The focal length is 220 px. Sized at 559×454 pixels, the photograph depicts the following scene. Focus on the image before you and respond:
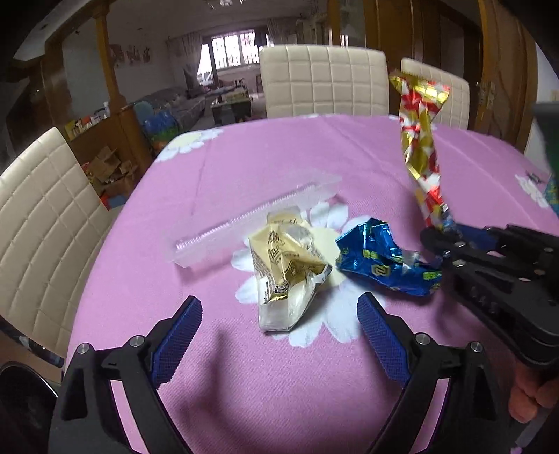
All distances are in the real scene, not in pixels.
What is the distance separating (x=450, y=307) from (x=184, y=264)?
0.226m

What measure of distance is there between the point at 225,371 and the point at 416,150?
216 millimetres

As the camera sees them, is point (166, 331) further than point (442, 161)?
No

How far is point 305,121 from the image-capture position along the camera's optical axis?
0.410 meters

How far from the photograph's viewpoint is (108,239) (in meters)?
0.212

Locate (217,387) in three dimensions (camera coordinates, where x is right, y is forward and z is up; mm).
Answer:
(-39, 106, -93)

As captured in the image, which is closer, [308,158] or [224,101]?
[308,158]

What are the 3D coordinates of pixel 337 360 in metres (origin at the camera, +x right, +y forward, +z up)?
(0.035, 0.114, -0.076)

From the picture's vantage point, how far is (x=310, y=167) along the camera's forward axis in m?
0.269

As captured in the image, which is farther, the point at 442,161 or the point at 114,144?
the point at 114,144

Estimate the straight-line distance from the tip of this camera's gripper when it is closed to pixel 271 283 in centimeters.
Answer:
0.8

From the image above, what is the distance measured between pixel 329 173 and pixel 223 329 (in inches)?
8.41

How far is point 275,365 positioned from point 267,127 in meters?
0.416

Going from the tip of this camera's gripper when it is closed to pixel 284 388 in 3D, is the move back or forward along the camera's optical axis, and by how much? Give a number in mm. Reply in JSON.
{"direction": "back", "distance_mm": 26}

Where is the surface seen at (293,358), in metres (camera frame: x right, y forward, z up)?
(0.008, 0.118, -0.075)

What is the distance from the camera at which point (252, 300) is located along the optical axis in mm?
149

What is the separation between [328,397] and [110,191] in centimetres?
233.0

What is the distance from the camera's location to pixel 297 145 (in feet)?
1.063

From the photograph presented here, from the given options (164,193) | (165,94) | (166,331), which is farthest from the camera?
(165,94)

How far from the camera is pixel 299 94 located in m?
0.510

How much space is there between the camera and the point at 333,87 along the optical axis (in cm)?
50.5

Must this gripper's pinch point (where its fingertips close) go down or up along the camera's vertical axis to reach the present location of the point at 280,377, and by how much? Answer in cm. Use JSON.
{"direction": "down", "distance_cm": 4.9}

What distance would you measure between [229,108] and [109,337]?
320.3cm

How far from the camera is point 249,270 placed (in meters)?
0.167

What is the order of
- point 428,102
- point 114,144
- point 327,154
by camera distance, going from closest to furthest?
1. point 428,102
2. point 327,154
3. point 114,144

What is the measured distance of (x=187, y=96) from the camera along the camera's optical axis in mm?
4061

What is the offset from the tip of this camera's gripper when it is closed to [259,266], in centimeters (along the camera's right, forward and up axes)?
(-1.4, 1.6, 1.5)
